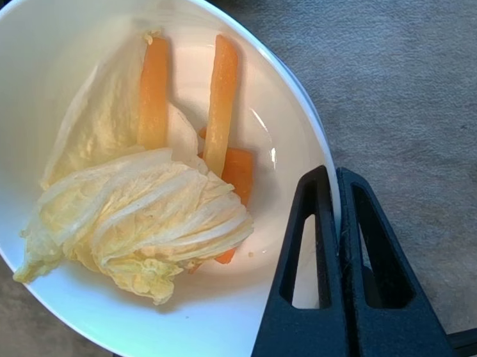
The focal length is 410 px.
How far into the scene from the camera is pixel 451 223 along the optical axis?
75.5 cm

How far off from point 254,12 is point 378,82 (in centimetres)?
25.0

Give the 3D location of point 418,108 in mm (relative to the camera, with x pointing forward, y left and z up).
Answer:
(717, -326, 127)

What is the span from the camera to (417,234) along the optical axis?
0.780 meters

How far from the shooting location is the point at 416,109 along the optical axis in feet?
2.359

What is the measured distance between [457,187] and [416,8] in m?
0.332

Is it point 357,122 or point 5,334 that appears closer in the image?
point 357,122

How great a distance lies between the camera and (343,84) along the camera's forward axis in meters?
0.726

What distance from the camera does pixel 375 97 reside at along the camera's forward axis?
732 mm

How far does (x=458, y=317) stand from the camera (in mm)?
796

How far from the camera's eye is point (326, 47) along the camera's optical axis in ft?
2.353

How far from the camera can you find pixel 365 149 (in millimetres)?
764

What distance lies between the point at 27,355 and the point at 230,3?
1031mm

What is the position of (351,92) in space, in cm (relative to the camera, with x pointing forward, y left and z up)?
(72.7, -20.4, 15.5)

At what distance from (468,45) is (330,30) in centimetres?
23.9

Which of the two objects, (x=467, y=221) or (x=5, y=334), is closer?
(x=467, y=221)
